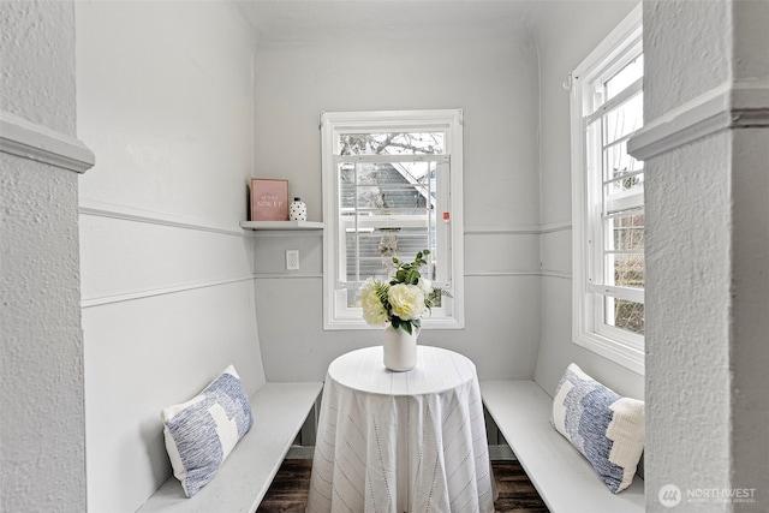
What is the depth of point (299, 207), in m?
2.20
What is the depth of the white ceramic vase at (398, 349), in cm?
162.8
